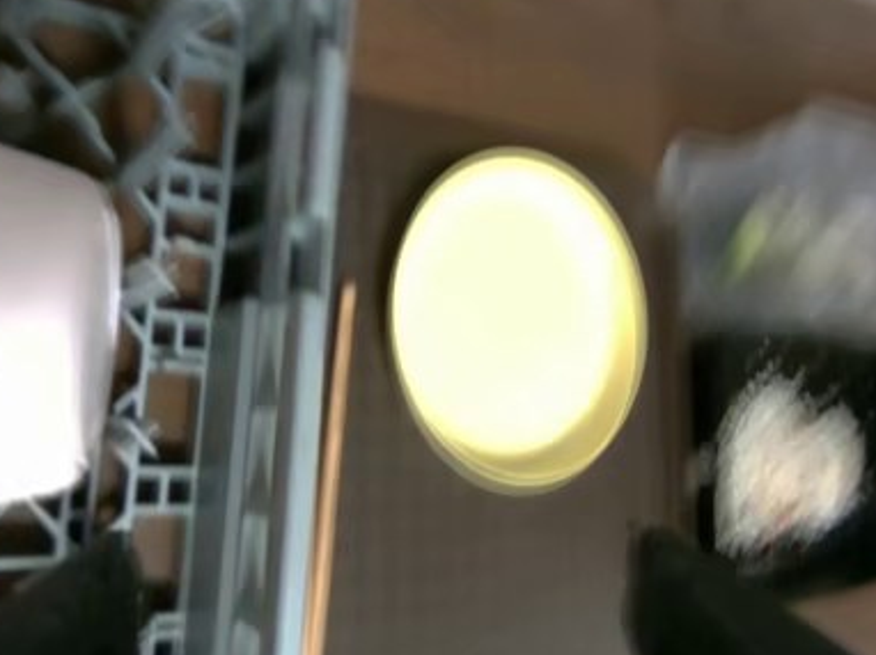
**Question:** Tell me the sideways distance I'd have to cover to line up with the yellow plate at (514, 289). Use millimetres. Leave out the unit. Positive means right.
**Answer:** 82

**Question:** How far forward, along the gripper's axis, is the yellow plate from the tips of the jaws? Use millimetres. Leave out the unit.
**Answer:** 328

